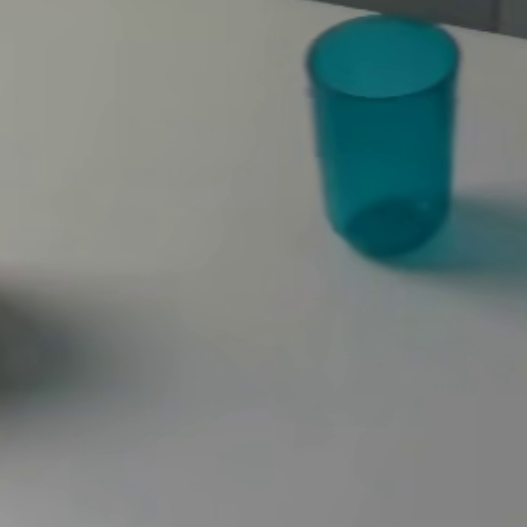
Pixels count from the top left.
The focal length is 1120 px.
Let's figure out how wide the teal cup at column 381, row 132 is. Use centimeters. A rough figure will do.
Around 5 centimeters
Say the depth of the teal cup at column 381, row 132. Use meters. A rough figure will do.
Around 0.41 meters
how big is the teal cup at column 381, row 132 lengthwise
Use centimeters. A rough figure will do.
Around 9 centimeters
